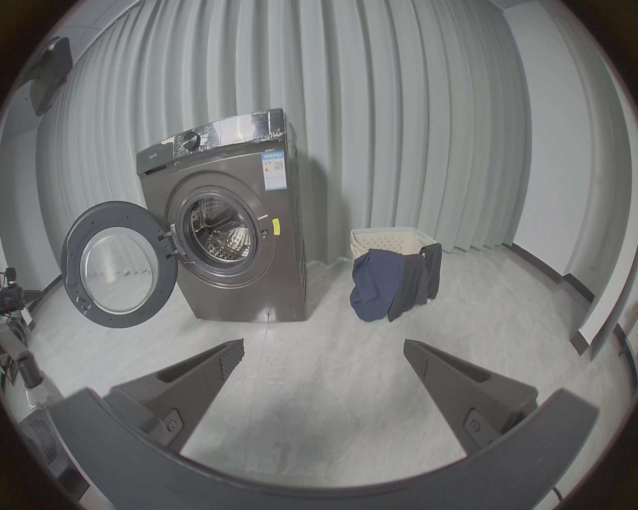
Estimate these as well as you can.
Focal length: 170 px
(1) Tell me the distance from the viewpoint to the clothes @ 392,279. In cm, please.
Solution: 66.2 centimetres
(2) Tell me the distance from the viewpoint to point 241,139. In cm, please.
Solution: 41.5 centimetres
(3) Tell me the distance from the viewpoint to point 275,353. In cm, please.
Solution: 64.8 centimetres
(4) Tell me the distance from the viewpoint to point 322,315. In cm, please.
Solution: 83.8 centimetres
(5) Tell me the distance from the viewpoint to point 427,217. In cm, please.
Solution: 116.1 centimetres
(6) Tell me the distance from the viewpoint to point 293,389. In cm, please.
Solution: 51.4 centimetres
